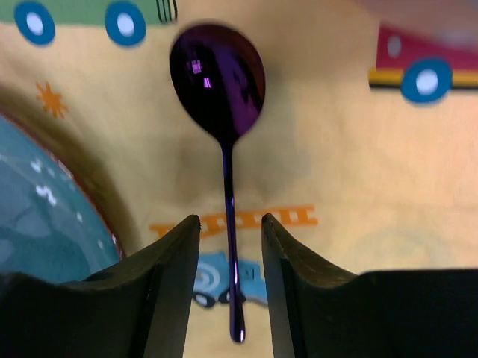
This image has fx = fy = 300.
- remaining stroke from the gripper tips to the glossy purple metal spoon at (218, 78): 32 millimetres
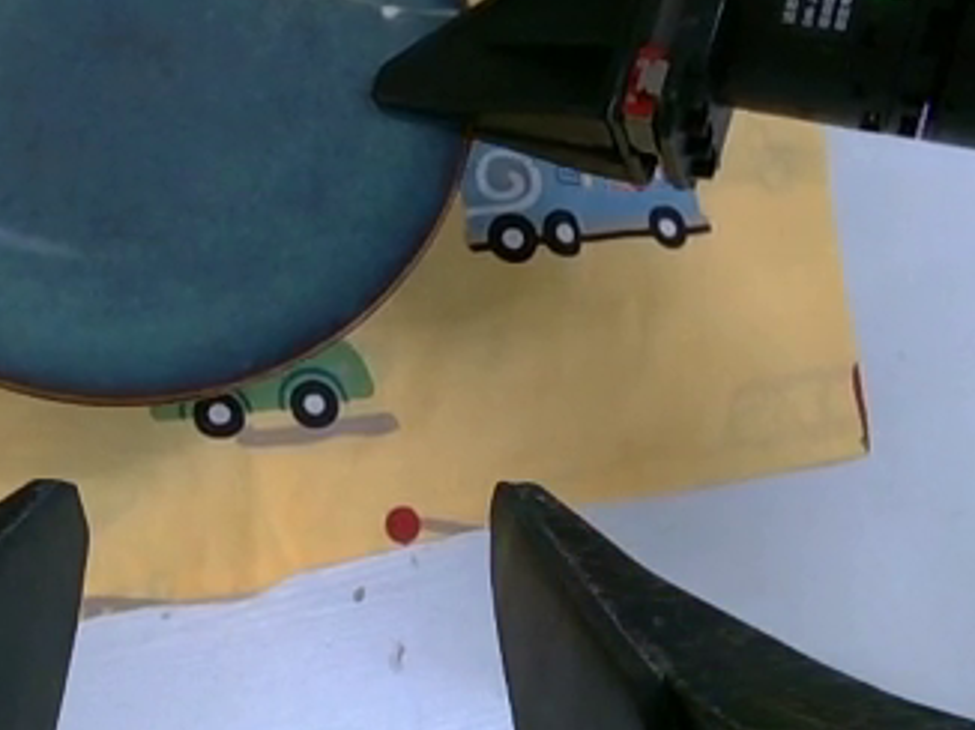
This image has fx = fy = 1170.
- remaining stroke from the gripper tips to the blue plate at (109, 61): 226 millimetres
